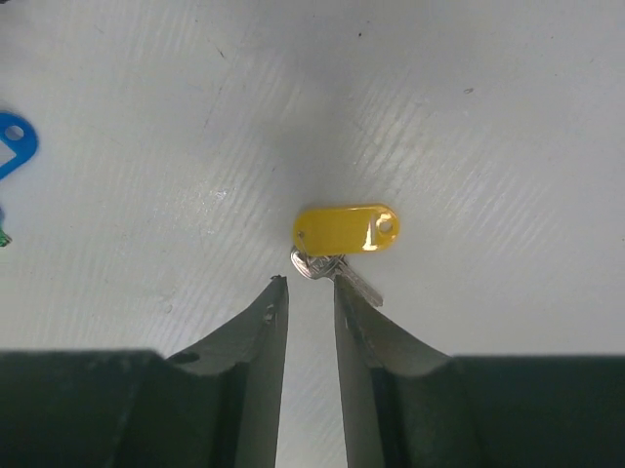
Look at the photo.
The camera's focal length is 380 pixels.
1. Is the silver key at pixel (x=337, y=268) within 7 cm of the gripper's fingertips by straight-line distance? Return JSON.
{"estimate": true}
2. is the gripper right of the yellow tag at pixel (x=345, y=227)? Return JSON.
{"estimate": false}
